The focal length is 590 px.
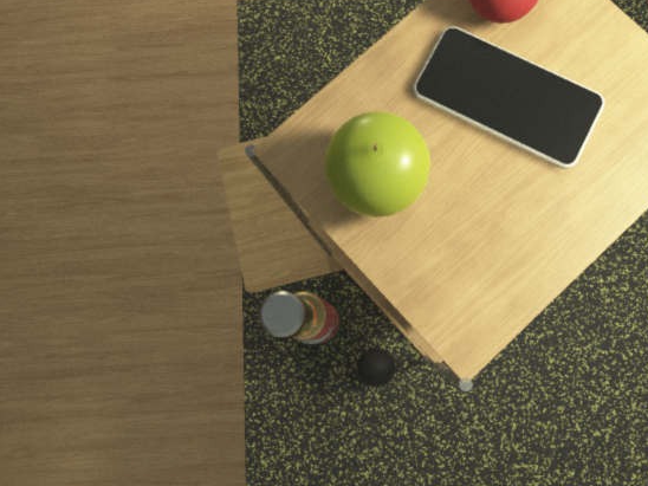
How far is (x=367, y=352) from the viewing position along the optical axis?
1022 millimetres

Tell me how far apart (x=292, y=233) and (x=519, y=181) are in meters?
0.687

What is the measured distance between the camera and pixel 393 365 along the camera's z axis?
3.335 ft

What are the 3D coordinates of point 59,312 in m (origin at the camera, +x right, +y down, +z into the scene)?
(-0.886, 0.235, 2.084)

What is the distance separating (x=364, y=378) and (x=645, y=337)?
1.671 ft

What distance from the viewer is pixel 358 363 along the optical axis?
102.3 centimetres

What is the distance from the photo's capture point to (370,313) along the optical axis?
3.548 feet

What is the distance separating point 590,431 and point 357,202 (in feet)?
2.651

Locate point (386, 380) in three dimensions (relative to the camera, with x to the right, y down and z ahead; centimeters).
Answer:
(10.7, 23.5, 100.9)

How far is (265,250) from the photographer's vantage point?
1124 mm

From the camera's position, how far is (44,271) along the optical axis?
2.114m

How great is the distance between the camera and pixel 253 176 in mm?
1149

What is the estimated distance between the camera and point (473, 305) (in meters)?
0.462

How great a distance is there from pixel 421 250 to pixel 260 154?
0.158 metres

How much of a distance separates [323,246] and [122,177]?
1360 millimetres

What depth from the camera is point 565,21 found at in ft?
1.606

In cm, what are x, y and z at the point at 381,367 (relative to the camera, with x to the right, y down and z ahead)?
(9.8, 21.1, 100.1)
